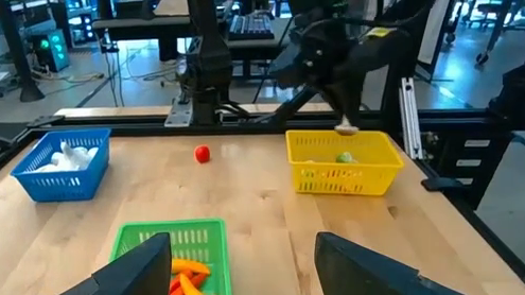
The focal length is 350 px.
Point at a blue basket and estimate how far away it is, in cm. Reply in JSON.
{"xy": [59, 186], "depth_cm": 49.8}
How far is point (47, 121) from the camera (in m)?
0.750
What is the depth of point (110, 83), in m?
3.818
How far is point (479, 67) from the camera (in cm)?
349.4
